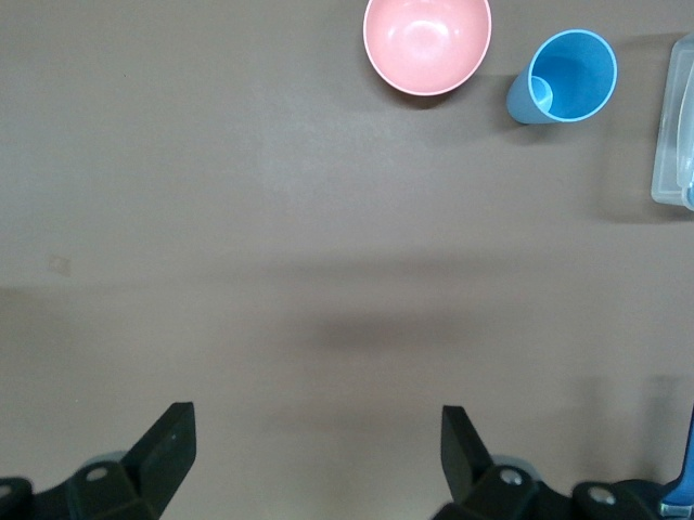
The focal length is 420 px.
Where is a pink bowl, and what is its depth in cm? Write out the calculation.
Pixel: (425, 46)
Edge pixels: (365, 47), (487, 47)
Span in pixels = 487 − 365 = 122 px
Physical span ≈ 13.0 cm
Depth = focal length × physical span ÷ span in pixels = 420 × 13.0 ÷ 122 = 44.8 cm
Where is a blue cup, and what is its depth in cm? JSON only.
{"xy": [567, 81], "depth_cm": 45.9}
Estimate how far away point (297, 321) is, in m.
0.556
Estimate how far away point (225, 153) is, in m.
0.522
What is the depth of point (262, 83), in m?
0.507
